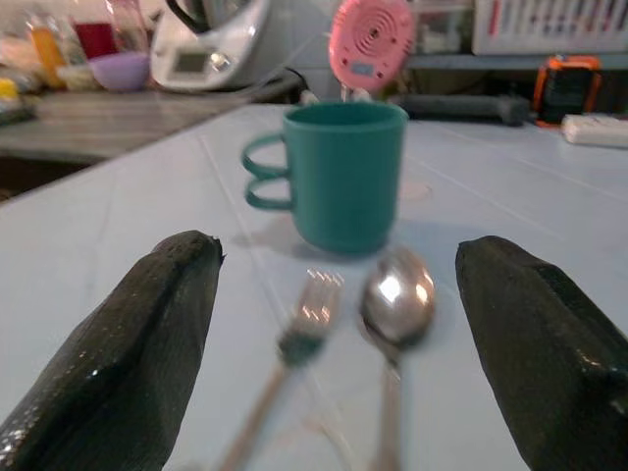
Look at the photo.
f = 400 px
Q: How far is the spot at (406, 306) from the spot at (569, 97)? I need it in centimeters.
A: Best guess: 48.1 centimeters.
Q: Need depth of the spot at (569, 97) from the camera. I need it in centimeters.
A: It's 51.3 centimeters away.
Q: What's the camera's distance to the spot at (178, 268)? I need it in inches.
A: Its depth is about 3.0 inches.
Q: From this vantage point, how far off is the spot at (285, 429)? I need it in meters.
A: 0.163 meters.
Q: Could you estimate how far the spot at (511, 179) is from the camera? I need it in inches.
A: The camera is 15.2 inches from the spot at (511, 179).
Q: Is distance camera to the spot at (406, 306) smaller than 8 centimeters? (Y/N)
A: N
